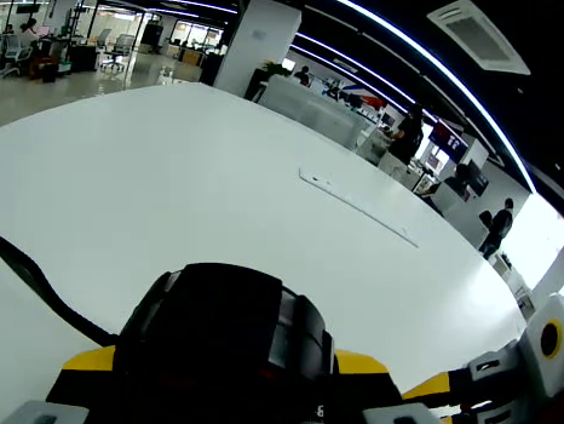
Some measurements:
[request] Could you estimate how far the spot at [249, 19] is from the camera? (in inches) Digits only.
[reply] 159.8
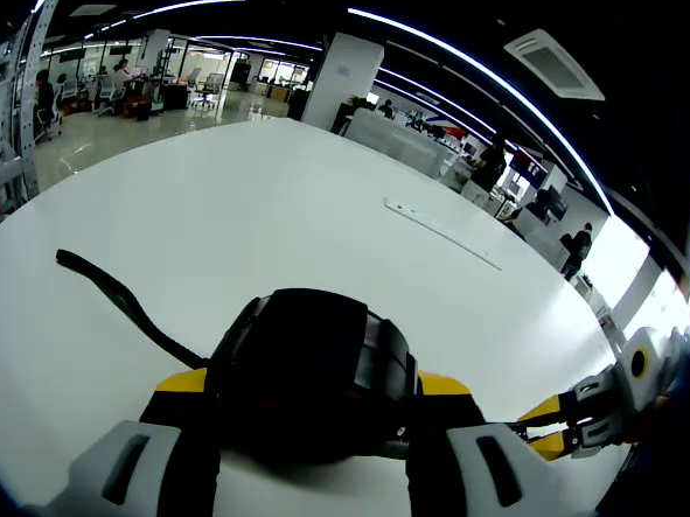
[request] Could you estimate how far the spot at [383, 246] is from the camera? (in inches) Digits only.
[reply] 12.3
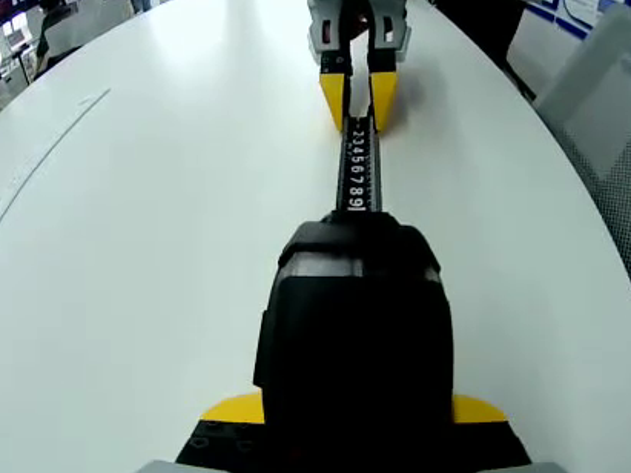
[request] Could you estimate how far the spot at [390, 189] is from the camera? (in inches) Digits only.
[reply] 8.1
